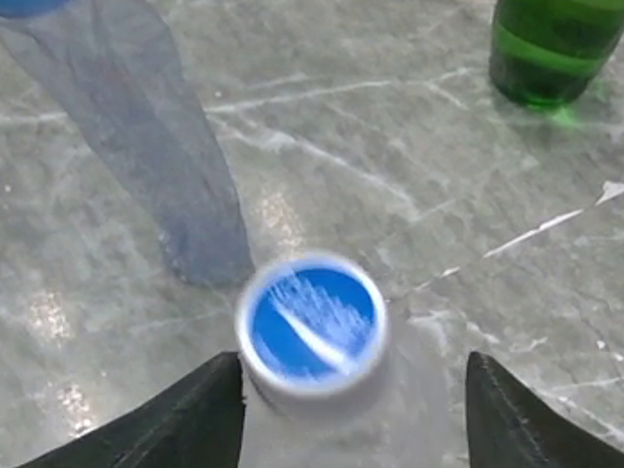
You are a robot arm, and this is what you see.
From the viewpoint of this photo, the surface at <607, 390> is 332 millimetres away.
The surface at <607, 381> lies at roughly 333 millimetres from the camera.
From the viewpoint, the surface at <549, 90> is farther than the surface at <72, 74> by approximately 171 millimetres.
